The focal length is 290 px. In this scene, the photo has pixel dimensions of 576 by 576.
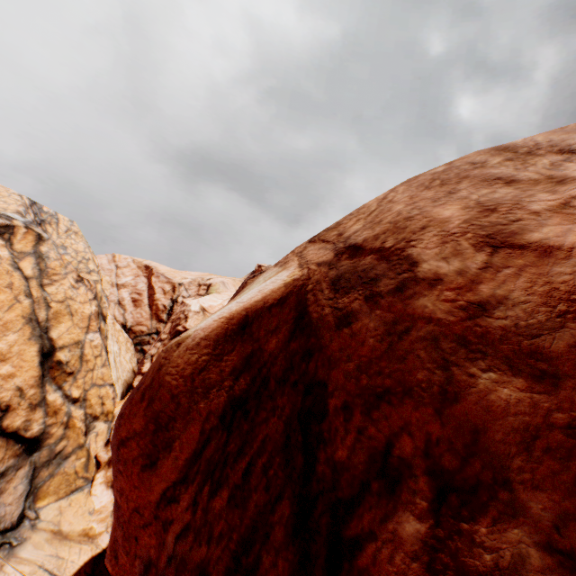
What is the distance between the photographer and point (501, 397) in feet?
5.30

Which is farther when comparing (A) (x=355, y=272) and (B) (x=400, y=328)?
(A) (x=355, y=272)

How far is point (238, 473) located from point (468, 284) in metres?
2.50

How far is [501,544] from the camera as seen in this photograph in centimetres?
149

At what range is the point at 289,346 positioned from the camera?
274 cm

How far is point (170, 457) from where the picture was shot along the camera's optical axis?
317 cm

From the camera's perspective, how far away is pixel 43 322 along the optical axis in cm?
1788

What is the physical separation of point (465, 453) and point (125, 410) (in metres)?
3.45

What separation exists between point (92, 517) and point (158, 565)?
21373mm

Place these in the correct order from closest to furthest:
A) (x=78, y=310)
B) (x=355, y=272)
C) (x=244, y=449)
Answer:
(x=355, y=272), (x=244, y=449), (x=78, y=310)

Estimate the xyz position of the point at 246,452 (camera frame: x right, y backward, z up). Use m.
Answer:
(-0.39, -2.71, -1.54)

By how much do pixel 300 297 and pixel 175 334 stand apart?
2761 cm

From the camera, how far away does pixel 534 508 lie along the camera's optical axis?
147 centimetres

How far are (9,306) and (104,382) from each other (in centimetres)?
852

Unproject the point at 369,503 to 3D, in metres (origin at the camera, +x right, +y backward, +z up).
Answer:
(0.53, -1.89, -1.41)

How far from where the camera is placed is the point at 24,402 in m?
16.4

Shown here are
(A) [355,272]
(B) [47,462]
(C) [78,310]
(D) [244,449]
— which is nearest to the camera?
(A) [355,272]

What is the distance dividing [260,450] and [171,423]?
47.0 inches

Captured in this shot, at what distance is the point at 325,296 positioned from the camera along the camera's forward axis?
2.65 m

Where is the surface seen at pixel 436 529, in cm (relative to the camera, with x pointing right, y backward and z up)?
(83, -162, -136)

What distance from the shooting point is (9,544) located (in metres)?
15.1

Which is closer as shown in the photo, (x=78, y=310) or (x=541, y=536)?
(x=541, y=536)

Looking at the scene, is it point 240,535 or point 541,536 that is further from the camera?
point 240,535
